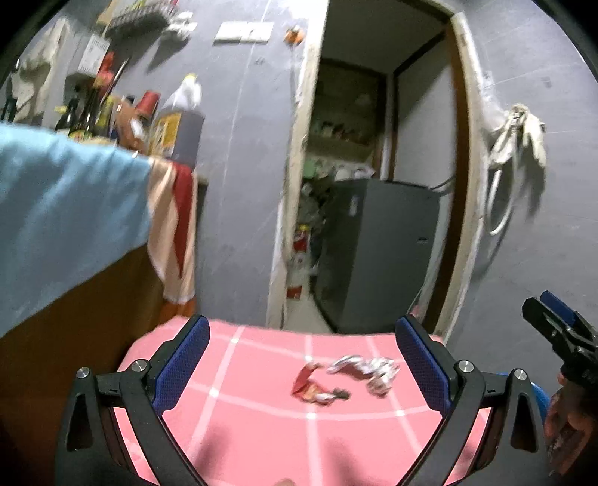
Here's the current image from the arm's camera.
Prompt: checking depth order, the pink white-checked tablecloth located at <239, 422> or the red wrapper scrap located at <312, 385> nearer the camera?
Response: The pink white-checked tablecloth.

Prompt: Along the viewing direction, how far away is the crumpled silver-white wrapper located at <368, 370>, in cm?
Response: 26 centimeters.

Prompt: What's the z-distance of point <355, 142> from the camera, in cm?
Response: 180 centimeters.

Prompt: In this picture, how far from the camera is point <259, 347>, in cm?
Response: 30 centimeters.

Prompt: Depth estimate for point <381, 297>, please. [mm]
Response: 1127 millimeters.

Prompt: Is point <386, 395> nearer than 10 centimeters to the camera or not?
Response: No.

